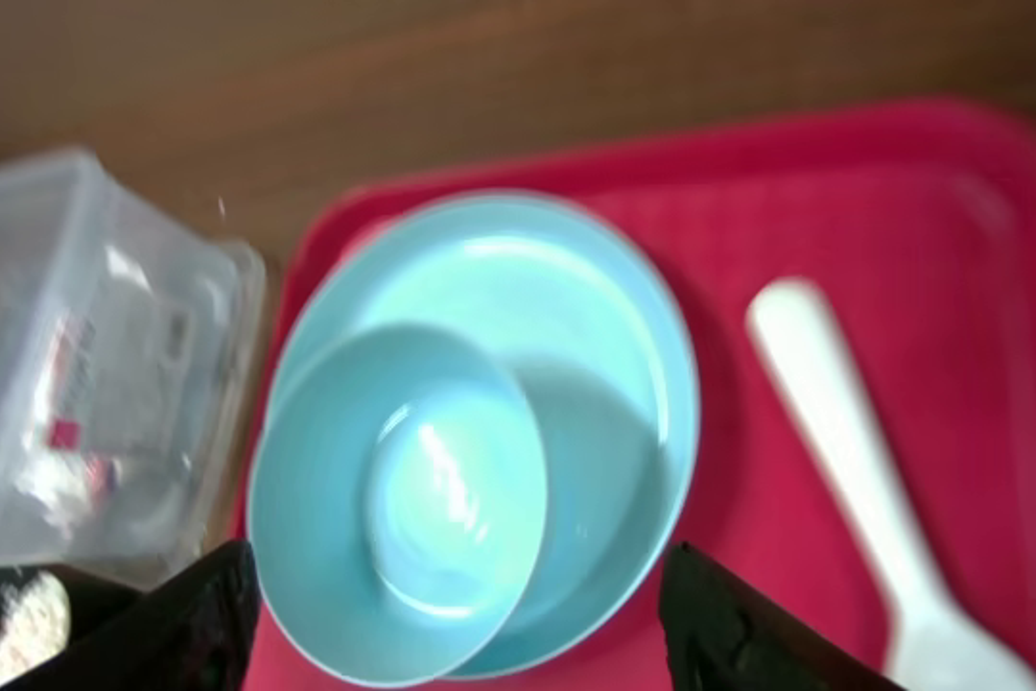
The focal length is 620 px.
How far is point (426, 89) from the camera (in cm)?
34.0
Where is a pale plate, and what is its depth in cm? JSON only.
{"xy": [607, 315], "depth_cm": 23.5}
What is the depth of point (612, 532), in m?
0.211
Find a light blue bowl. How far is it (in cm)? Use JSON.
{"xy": [407, 501], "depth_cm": 25.7}
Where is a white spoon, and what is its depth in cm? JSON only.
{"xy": [848, 478], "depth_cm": 18.4}
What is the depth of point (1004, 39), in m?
0.212
